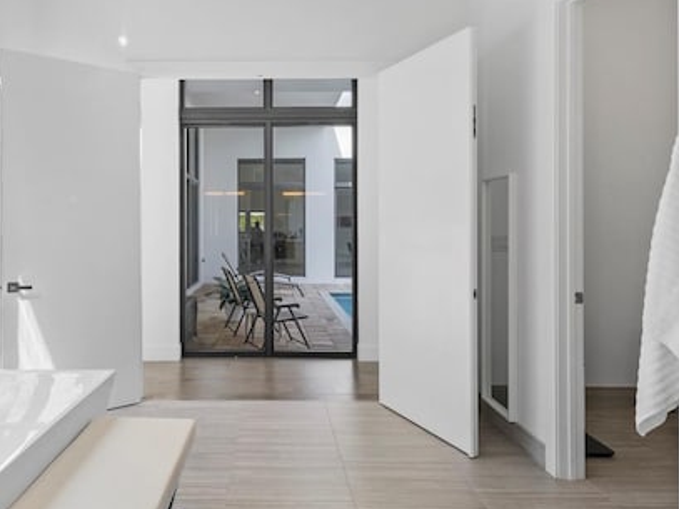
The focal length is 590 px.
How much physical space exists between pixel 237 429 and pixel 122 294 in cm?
116

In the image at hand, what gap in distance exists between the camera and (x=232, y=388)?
4345mm

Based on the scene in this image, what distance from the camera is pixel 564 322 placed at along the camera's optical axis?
2962 millimetres

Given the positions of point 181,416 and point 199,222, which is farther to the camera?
point 199,222

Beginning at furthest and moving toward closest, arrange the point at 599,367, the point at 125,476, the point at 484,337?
1. the point at 599,367
2. the point at 484,337
3. the point at 125,476

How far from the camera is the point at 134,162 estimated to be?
12.4ft

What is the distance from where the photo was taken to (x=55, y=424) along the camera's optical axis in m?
1.75

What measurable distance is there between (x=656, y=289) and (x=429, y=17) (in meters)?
2.85

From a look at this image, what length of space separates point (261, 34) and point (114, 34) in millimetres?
1027

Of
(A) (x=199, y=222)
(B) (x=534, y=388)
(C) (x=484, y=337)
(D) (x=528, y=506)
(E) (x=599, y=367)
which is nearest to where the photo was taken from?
(D) (x=528, y=506)

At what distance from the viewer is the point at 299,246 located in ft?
17.7

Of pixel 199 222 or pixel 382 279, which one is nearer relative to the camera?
pixel 382 279

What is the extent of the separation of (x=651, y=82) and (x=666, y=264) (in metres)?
3.12

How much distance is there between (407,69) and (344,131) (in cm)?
172

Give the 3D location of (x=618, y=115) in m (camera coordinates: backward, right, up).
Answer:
(-4.47, 1.97, 1.00)

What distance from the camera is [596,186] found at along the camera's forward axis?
14.7 ft

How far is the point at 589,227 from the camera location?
449cm

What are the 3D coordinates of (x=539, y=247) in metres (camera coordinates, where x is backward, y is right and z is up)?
(-3.13, 1.00, 0.04)

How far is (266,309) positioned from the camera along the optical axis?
5.38 m

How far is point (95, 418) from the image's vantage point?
6.99 ft

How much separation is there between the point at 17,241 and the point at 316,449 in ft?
6.78

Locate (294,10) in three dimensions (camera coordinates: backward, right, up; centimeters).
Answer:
(-403, -32, 170)

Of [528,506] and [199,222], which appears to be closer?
[528,506]
